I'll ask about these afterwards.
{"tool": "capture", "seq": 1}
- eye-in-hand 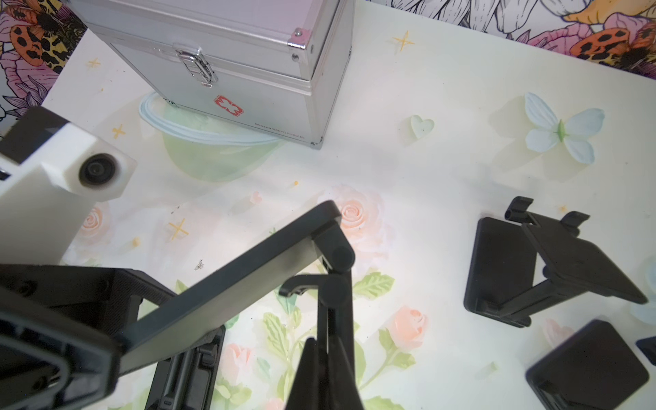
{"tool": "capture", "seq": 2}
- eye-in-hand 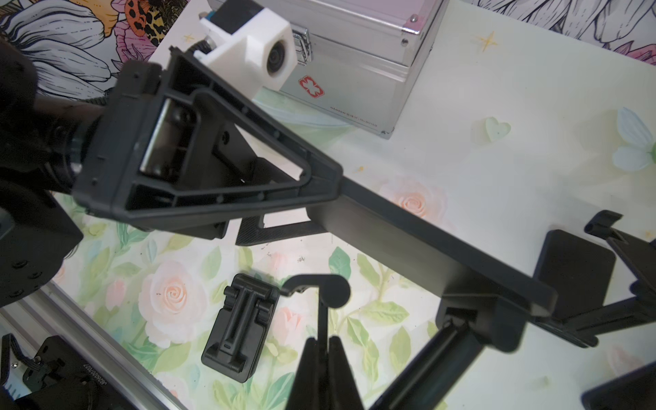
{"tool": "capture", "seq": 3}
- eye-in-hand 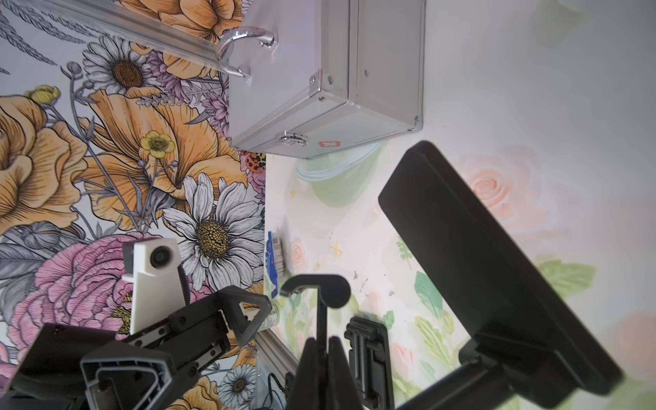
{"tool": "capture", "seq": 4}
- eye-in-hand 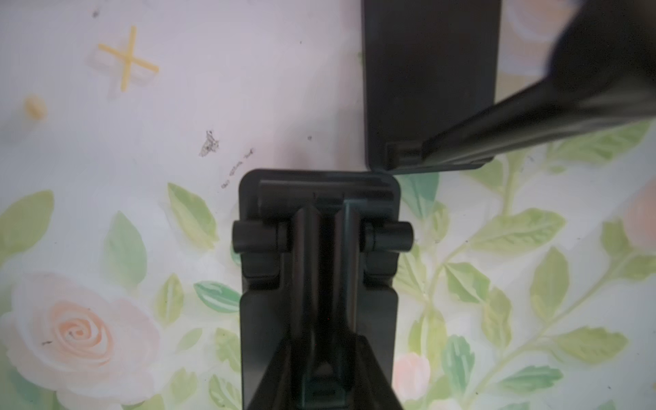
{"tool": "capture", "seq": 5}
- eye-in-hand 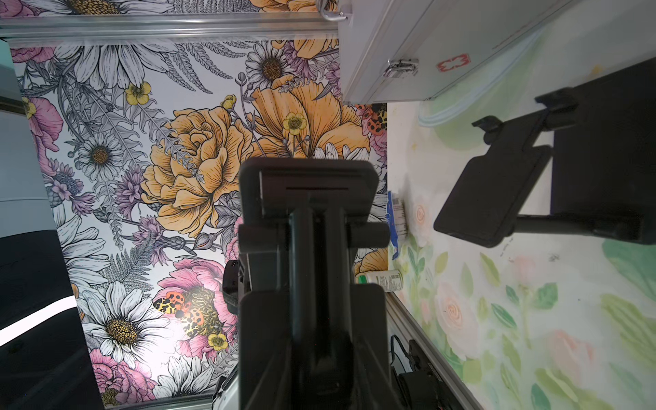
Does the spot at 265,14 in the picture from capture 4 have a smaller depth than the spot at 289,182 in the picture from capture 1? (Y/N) Y.
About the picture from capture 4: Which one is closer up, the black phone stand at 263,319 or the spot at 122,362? The black phone stand at 263,319.
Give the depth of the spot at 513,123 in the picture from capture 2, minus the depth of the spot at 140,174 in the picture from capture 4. 19.1 cm.
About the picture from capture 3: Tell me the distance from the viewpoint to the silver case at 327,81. ~19.5 cm.
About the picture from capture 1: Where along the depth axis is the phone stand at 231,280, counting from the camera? ~8.6 cm.
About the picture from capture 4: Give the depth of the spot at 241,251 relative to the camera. ~8.2 cm.
